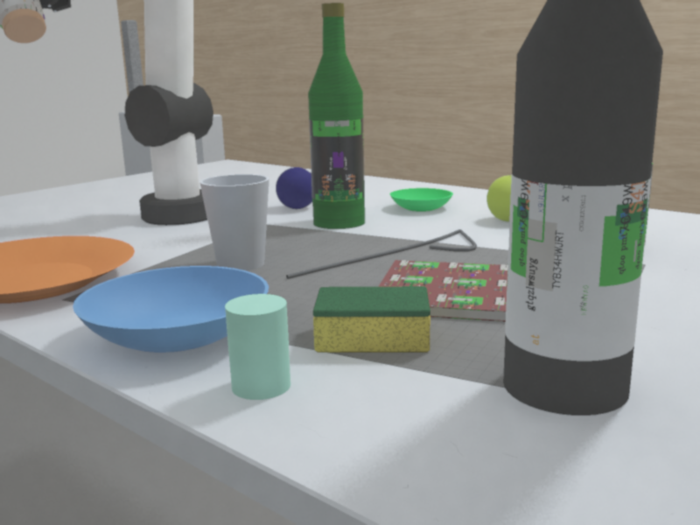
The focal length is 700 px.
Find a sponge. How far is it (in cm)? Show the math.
Pixel: (372, 319)
Endpoints: (313, 319), (430, 319)
Span in pixels = 430 - 313 = 117 px
Actual span ≈ 9.4 cm
Depth = focal length * actual span / span in pixels = 700 * 9.4 / 117 = 56.2 cm
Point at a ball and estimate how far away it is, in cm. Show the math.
Pixel: (295, 188)
Endpoints: (294, 167), (294, 208)
Span in pixels = 208 - 167 = 41 px
Actual span ≈ 6.4 cm
Depth = focal length * actual span / span in pixels = 700 * 6.4 / 41 = 109.3 cm
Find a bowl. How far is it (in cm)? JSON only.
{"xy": [165, 306], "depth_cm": 66.7}
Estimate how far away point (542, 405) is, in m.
0.476
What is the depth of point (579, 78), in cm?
41.0
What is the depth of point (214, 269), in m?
0.685
